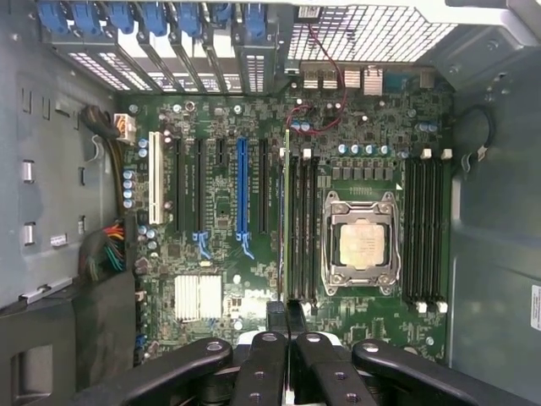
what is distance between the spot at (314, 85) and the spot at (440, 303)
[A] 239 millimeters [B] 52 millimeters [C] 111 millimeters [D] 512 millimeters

[A] 239 millimeters

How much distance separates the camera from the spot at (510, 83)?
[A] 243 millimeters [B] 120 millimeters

[A] 243 millimeters

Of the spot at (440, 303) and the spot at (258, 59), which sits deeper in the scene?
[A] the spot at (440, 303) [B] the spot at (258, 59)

[A] the spot at (440, 303)

